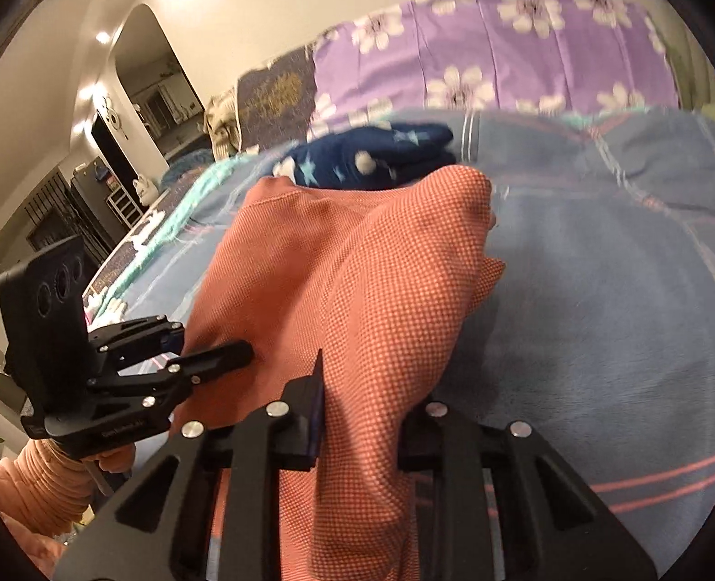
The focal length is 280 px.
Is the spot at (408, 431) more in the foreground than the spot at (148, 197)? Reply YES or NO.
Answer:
YES
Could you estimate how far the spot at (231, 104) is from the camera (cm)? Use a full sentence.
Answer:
The range from the camera to the spot at (231, 104) is 114.3 cm.
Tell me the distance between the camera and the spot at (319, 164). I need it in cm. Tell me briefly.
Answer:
The spot at (319, 164) is at a depth of 40.5 cm.
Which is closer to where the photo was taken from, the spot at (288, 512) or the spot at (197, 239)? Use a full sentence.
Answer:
Between the spot at (288, 512) and the spot at (197, 239), the one that comes first in depth is the spot at (288, 512).
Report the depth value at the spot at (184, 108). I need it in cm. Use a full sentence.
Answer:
The range from the camera to the spot at (184, 108) is 286.7 cm.
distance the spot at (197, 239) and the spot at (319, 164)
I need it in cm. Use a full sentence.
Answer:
A straight line from the spot at (197, 239) to the spot at (319, 164) would be 41.9 cm long.
